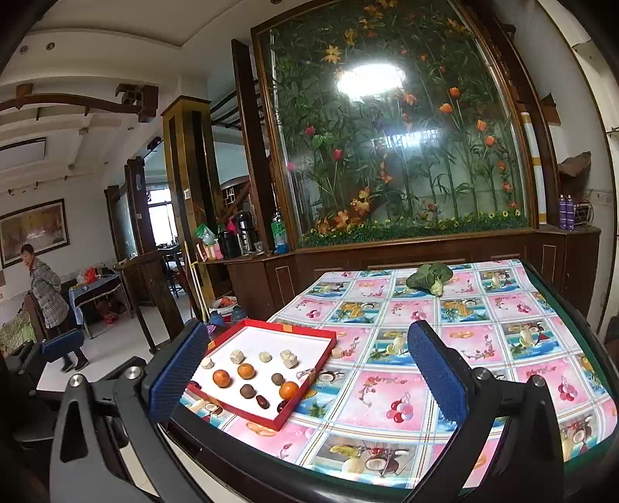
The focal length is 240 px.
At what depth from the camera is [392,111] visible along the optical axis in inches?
51.68

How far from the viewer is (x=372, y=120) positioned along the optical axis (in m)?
1.391

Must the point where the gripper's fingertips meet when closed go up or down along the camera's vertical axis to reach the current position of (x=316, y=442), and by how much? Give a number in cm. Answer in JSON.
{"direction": "down", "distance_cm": 21.7}

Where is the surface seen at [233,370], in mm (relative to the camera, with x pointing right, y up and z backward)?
(-151, -235, -432)

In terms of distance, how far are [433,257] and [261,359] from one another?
4.265ft

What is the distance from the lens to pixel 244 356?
48.2 centimetres

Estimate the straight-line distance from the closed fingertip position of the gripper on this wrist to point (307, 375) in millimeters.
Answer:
291

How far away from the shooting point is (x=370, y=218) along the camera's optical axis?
160.0 centimetres

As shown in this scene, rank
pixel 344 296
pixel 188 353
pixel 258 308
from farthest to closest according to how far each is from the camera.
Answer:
pixel 258 308 > pixel 344 296 > pixel 188 353

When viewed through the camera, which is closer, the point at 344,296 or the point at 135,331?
the point at 344,296

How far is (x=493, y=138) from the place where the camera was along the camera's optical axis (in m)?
1.054

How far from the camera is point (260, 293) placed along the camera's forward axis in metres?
1.882

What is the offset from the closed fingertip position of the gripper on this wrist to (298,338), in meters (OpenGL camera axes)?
(-0.021, -0.159, -0.406)

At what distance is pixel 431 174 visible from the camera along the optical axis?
4.386 ft

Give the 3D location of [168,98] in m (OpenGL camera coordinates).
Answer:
(-1.589, 1.800, -1.947)

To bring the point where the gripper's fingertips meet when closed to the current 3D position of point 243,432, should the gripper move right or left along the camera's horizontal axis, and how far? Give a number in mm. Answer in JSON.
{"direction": "left", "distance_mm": 97}

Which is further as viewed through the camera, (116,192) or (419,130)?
(116,192)

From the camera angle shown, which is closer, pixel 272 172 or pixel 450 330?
pixel 450 330

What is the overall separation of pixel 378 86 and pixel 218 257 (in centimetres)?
192.5

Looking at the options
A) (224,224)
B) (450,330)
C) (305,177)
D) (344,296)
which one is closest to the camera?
(450,330)

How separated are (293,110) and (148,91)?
1.642 m

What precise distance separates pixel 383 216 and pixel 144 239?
352.6 cm

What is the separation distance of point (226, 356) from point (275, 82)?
6.550 ft

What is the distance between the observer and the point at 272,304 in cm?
185.0

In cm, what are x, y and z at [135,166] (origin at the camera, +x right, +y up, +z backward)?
(-281.4, 146.0, -298.1)

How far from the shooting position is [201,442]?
251mm

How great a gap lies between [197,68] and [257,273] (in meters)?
2.408
